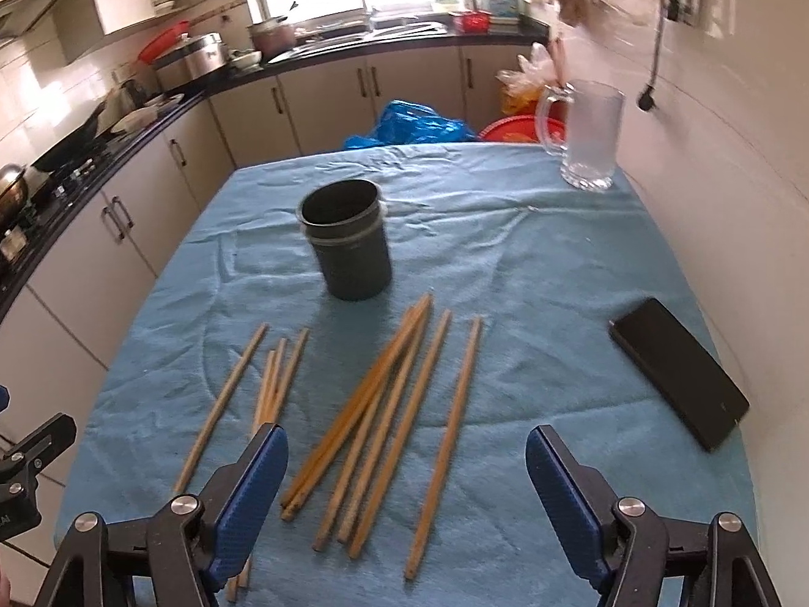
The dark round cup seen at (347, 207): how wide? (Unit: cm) 6.8 cm
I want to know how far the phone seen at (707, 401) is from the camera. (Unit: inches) 10.1 in
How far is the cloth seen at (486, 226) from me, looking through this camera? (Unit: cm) 44.2 cm
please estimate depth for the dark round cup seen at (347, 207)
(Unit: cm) 37.0 cm
